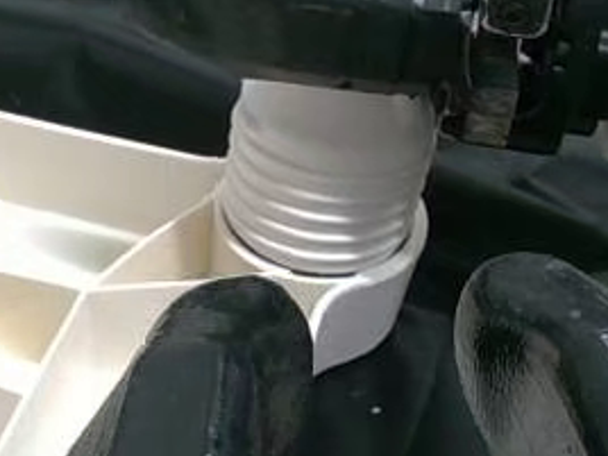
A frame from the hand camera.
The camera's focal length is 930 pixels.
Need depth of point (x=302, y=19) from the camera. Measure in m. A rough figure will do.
0.16 m

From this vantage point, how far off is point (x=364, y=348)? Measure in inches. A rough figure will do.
9 in

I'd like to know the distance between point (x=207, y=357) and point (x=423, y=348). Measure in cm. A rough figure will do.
16 cm

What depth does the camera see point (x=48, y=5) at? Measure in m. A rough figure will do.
0.30 m

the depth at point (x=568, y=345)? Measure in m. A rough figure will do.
0.08 m

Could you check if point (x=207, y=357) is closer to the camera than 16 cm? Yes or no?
yes

